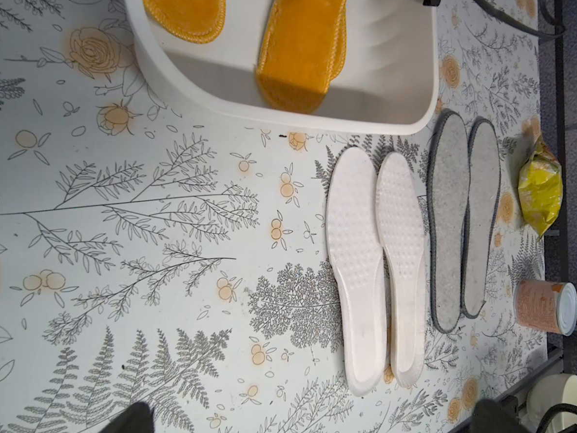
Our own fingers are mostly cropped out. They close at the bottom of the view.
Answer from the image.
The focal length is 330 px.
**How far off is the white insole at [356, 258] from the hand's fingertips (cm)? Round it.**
23 centimetres.

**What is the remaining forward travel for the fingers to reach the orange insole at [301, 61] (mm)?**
247 millimetres.

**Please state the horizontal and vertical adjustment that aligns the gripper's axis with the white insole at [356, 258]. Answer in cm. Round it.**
5 centimetres to the right, then 8 centimetres down.

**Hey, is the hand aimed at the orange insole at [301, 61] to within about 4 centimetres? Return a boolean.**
False

